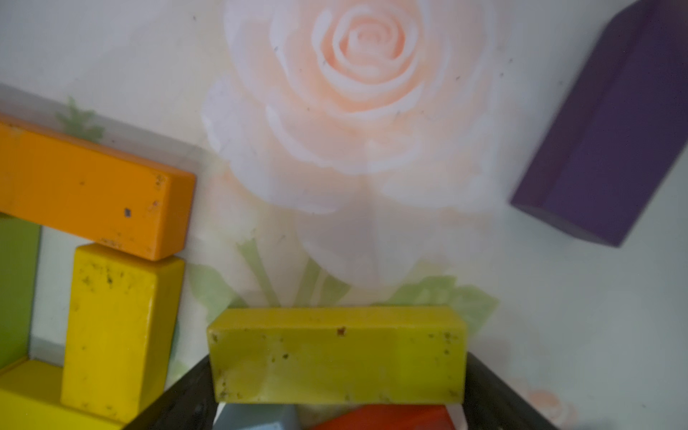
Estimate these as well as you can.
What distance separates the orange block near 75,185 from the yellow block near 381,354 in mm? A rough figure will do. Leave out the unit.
115
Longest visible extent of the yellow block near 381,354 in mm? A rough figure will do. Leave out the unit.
89
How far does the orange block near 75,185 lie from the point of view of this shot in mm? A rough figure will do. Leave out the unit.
80
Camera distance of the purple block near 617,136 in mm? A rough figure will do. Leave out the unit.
69
